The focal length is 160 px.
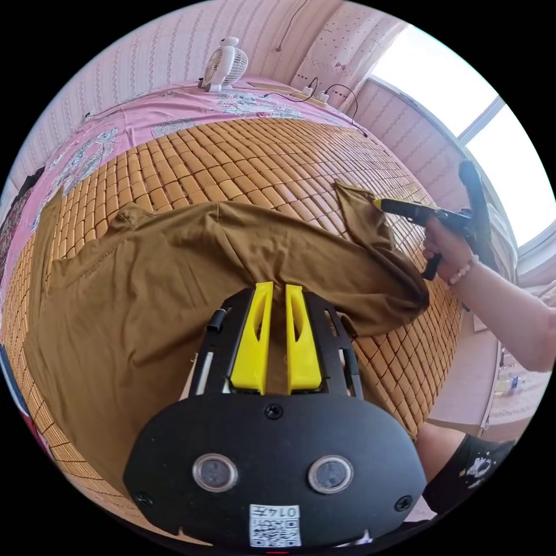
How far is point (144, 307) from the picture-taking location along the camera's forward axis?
0.580 feet

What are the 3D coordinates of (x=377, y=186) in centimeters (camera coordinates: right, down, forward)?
(33.3, -32.6, 43.4)

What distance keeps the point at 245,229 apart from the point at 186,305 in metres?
0.14

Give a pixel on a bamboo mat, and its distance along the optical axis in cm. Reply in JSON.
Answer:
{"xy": [260, 156], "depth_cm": 31.7}

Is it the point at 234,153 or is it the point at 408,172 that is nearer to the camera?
the point at 234,153

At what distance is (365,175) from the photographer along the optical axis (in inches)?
16.89

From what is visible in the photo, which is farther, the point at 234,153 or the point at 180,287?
the point at 234,153

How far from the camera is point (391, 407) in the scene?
0.769 ft

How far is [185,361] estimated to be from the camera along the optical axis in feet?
0.57

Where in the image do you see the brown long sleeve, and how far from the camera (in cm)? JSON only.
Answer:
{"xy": [174, 278], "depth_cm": 20.0}

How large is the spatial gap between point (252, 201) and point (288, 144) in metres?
0.28

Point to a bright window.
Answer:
[463,98]

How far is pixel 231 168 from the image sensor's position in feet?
0.93

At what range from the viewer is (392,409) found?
233mm

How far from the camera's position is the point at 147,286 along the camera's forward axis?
185 mm

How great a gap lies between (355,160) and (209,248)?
23.47 inches

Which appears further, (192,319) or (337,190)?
(337,190)

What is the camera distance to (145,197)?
215mm

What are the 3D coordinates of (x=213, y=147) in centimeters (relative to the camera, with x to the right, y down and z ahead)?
(-15.8, -32.4, 29.0)
